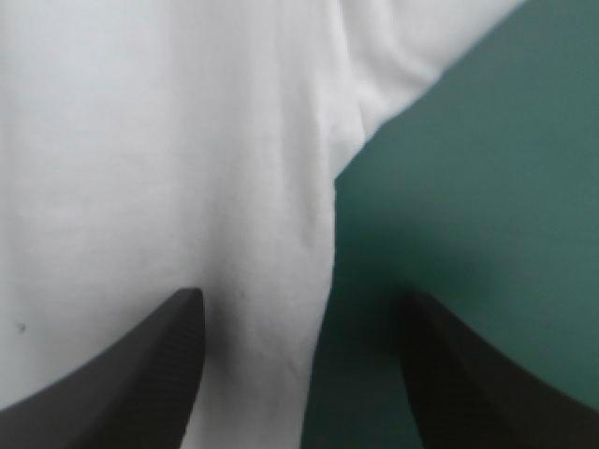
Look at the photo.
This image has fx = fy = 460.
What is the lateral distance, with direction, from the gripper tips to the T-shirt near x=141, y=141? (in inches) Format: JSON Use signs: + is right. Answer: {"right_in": -1.6}
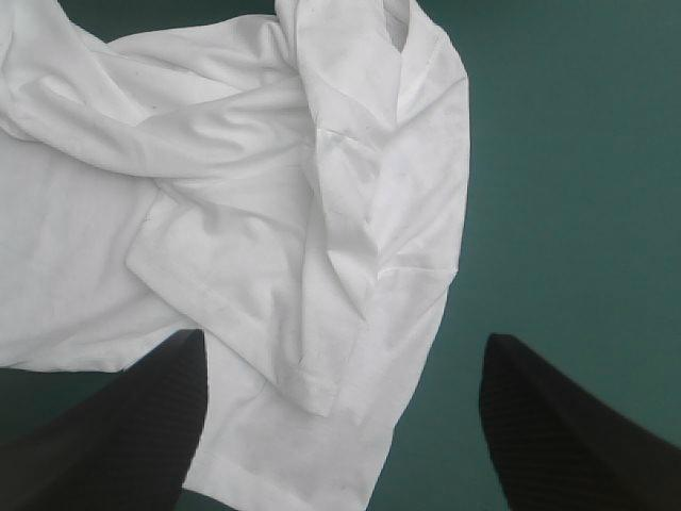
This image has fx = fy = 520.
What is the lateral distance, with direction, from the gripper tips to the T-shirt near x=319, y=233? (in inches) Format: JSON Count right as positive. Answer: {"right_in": -0.6}
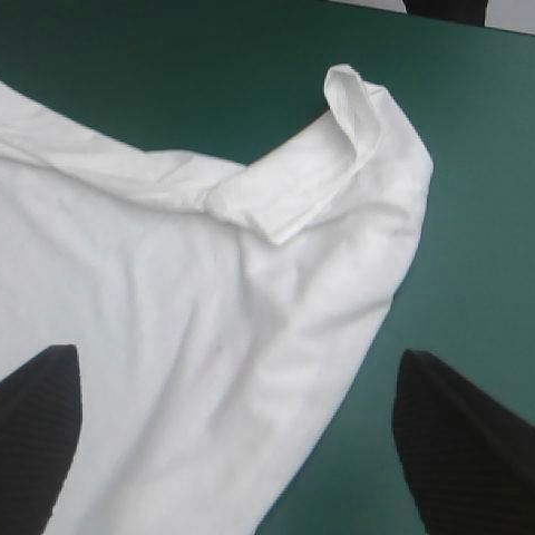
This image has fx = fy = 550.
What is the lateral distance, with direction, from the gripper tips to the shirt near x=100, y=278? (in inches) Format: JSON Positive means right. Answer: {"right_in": -4.2}
